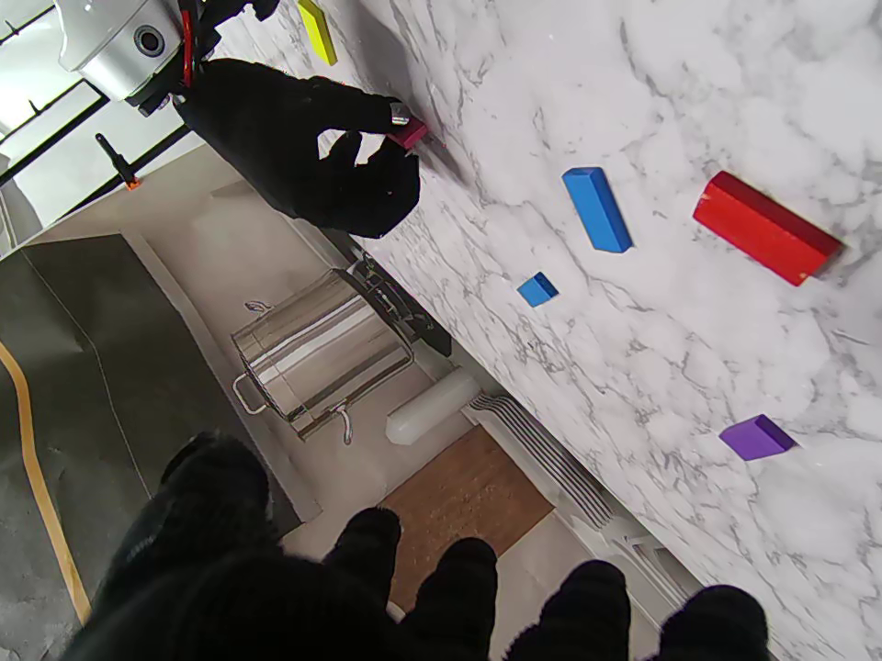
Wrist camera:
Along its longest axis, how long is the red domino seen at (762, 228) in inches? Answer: Probably 1.7 inches.
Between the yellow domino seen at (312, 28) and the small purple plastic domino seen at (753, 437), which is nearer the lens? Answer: The small purple plastic domino is in front.
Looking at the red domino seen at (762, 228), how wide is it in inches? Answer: Somewhere near 0.7 inches.
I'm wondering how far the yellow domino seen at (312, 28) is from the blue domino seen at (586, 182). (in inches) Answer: Around 9.8 inches, point to point.
